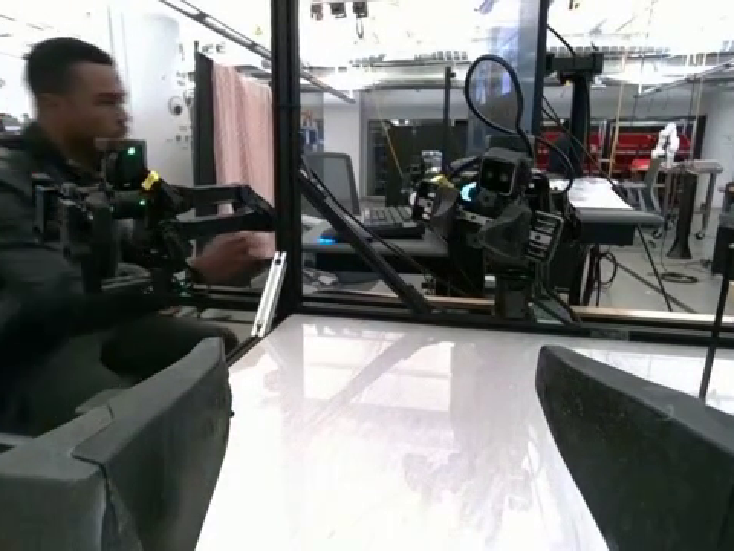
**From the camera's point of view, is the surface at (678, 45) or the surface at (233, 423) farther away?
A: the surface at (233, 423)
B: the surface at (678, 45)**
B

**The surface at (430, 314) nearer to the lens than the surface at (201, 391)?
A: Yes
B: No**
B

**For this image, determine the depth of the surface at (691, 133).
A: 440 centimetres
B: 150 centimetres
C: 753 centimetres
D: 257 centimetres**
A

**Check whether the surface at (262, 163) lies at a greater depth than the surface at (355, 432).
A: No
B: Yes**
B

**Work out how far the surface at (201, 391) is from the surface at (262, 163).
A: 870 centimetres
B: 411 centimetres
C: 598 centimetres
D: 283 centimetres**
B

